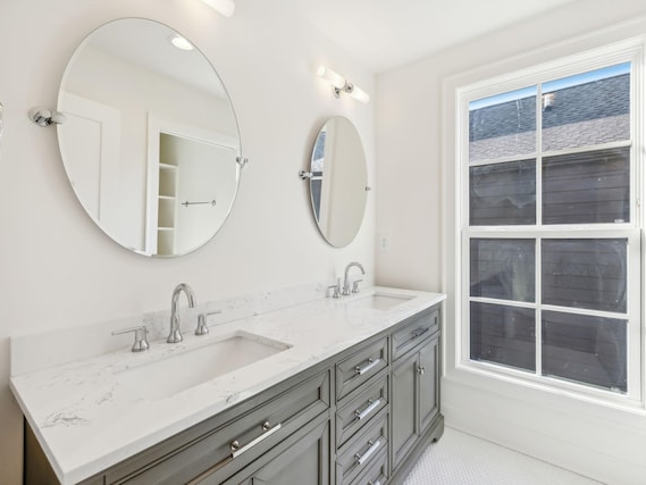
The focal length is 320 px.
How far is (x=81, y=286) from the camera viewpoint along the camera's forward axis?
3.44 ft

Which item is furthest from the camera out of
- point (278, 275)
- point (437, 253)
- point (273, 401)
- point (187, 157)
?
point (437, 253)

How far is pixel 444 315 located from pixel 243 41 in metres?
1.95

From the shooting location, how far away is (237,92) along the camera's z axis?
1498 millimetres

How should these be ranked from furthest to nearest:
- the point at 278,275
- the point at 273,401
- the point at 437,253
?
1. the point at 437,253
2. the point at 278,275
3. the point at 273,401

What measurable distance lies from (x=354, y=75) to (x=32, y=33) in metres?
1.76

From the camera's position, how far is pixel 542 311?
186cm

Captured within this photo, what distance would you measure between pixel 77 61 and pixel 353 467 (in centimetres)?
169

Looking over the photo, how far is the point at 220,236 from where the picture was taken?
1.43 metres

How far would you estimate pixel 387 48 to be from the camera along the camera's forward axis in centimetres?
211

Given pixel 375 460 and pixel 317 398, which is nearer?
pixel 317 398

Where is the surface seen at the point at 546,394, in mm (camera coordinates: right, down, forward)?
(1262, 856, 1773)

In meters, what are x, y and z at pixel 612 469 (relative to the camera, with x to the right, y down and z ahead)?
(1.48, 1.16, 1.60)

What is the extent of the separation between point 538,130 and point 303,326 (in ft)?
5.78

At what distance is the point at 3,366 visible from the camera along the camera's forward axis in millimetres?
911

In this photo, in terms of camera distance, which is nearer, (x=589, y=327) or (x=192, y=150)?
(x=192, y=150)

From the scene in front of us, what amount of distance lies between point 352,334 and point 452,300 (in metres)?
1.15

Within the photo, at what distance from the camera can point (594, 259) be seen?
170 centimetres

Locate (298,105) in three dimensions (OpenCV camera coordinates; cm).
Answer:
(-13, -76, 180)

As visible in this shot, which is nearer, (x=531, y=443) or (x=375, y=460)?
(x=375, y=460)

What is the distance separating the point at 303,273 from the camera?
1834mm

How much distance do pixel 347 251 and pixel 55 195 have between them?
5.06 ft

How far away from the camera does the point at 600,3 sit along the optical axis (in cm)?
162
